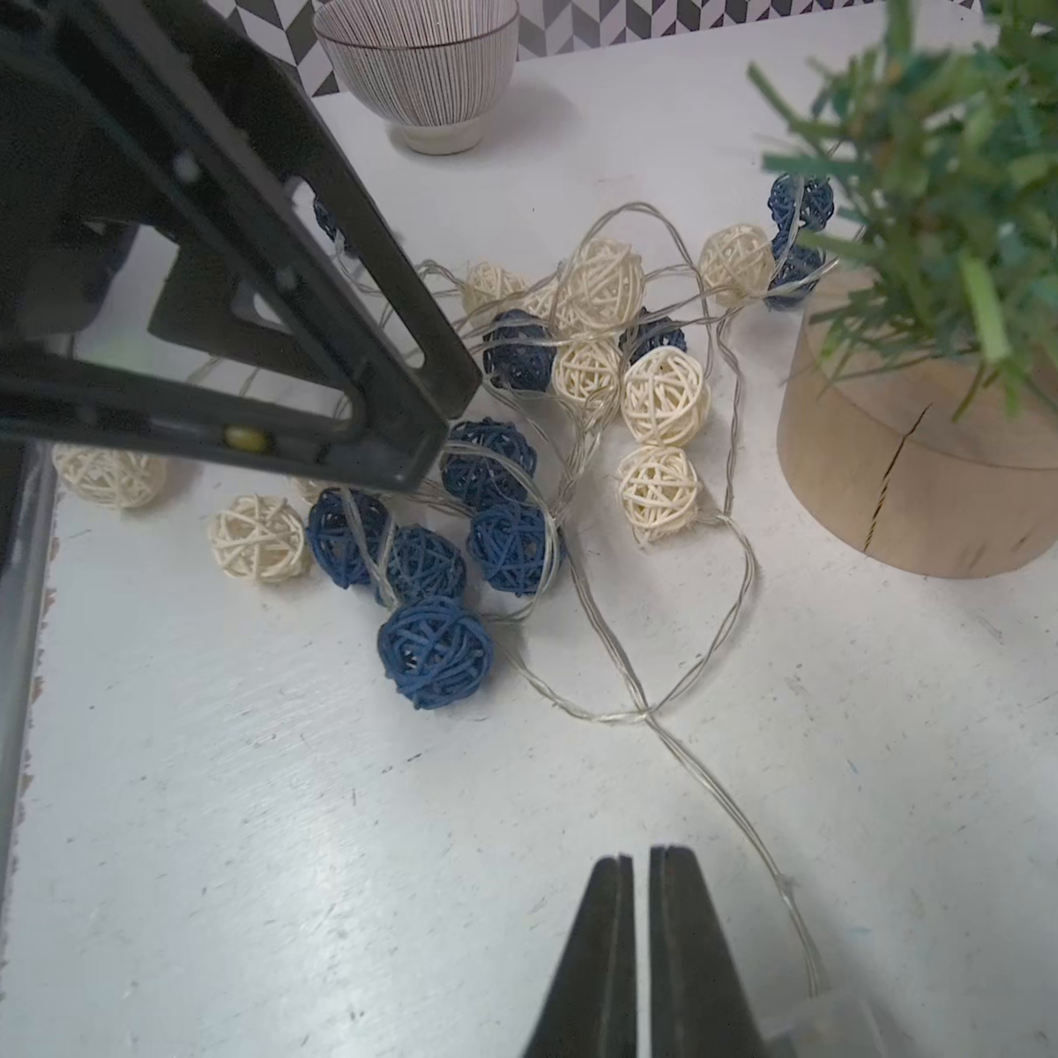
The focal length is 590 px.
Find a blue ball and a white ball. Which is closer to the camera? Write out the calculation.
Blue ball: pixel (435, 644), depth ≈ 16.3 cm
White ball: pixel (665, 398), depth ≈ 21.1 cm
Compare the depths: 16.3 < 21.1
Answer: blue ball
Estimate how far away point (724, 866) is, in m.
0.153
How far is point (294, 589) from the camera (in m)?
0.198
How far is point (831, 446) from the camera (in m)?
0.195
